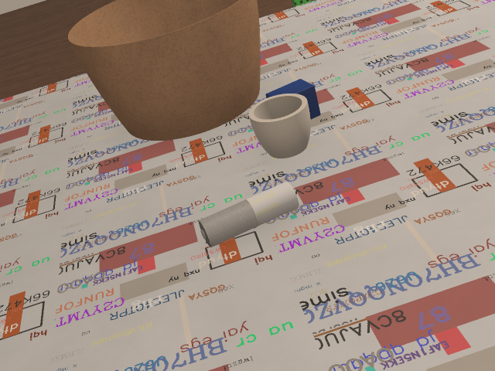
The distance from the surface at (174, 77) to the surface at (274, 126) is 0.114 m.
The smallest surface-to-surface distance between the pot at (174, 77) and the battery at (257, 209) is 0.157 m.
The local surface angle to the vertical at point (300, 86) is 89°.
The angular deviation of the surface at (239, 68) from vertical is 12°.
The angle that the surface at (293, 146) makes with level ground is 72°.
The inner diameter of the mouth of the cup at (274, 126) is 0.041 m.
